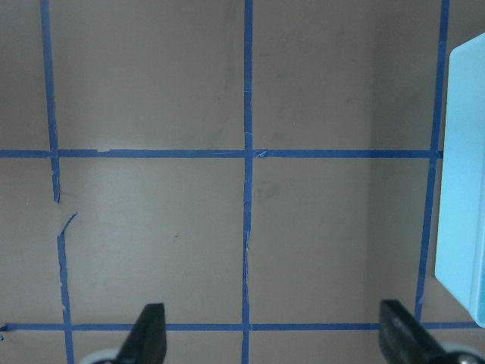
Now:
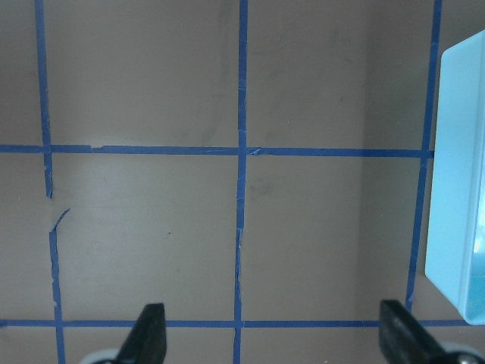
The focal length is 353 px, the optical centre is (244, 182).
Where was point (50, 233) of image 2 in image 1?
[58, 238]
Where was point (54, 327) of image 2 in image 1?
[62, 331]
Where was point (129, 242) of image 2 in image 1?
[136, 245]
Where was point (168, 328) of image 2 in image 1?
[176, 332]
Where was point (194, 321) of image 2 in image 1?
[202, 324]
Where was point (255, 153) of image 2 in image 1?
[262, 155]
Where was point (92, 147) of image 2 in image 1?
[98, 151]
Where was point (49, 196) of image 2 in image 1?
[57, 201]
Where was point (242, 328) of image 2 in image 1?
[250, 331]
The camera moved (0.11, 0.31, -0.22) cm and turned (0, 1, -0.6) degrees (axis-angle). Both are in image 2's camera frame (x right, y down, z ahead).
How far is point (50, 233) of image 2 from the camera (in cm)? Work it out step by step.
Same point in image 1: (58, 238)
Lens distortion: small
Corrected for the turn = (58, 238) rotated by (0, -1, 0.6) degrees = (49, 237)
Parallax in y = 237 - 233 = 4 px, too small to triangulate
Estimated depth: about 46.3 cm
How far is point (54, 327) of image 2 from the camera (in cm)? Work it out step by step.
Same point in image 1: (62, 331)
Lens distortion: small
Corrected for the turn = (62, 331) rotated by (0, -1, 0.6) degrees = (53, 330)
Parallax in y = 330 - 327 = 3 px, too small to triangulate
Estimated depth: about 48.6 cm
